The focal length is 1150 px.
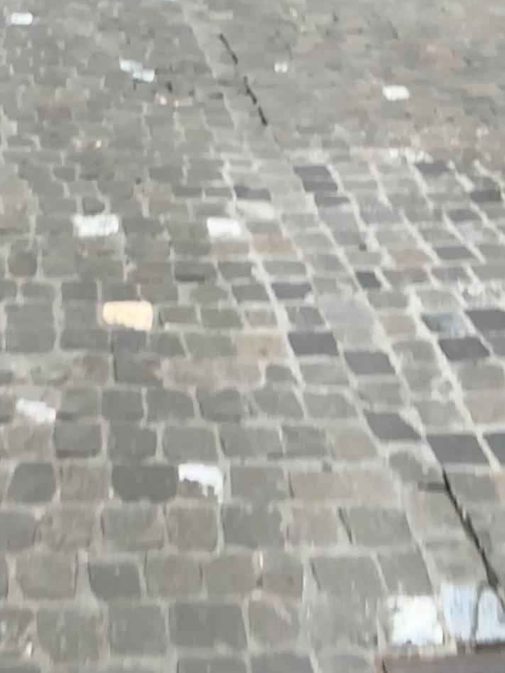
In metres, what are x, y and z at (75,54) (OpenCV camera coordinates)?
(-0.64, -1.02, 4.05)

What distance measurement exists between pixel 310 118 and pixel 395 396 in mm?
1567

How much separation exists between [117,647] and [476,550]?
644mm

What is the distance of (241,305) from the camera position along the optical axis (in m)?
2.61

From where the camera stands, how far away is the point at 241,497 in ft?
6.68

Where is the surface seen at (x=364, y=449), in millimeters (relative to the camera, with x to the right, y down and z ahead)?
(206, 206, 2201)

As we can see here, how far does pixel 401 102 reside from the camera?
388 cm

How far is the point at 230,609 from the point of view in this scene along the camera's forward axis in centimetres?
181

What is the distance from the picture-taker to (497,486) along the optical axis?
2155mm

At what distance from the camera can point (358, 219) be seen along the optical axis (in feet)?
10.0

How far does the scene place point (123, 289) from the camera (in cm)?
261

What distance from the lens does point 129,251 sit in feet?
9.10

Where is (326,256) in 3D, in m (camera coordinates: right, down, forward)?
(0.18, -0.20, 2.86)

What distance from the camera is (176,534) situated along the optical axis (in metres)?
1.93
